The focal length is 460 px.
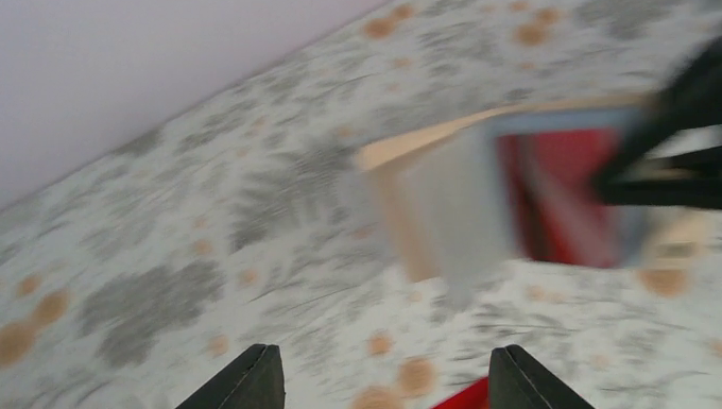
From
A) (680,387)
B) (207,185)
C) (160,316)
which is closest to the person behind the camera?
(680,387)

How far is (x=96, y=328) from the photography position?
40.7cm

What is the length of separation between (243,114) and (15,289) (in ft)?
0.90

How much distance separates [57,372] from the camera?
1.285ft

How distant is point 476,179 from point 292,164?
25.5cm

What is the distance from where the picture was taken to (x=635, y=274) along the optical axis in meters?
0.37

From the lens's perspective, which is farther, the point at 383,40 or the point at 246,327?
the point at 383,40

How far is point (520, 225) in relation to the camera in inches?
10.56

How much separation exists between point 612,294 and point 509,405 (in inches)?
13.33

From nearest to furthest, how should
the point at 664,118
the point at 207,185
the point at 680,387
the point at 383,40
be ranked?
1. the point at 664,118
2. the point at 680,387
3. the point at 207,185
4. the point at 383,40

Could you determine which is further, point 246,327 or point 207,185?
point 207,185

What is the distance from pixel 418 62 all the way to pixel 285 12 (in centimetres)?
16.1

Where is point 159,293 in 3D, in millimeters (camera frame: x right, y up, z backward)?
(-179, -80, -417)

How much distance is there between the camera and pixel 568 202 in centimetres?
24.1

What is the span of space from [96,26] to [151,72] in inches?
2.76

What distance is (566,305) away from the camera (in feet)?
1.20

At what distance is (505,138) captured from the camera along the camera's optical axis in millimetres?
247

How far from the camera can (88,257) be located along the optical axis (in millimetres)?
446

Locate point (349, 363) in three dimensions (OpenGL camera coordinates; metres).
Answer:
(-0.008, -0.126, -0.365)

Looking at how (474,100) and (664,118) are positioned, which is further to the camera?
(474,100)

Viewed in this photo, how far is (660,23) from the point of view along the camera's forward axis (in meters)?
0.51

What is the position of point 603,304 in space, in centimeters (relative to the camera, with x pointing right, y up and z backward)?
(19.7, -8.1, -36.3)

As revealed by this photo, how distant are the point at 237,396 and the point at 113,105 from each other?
491 mm
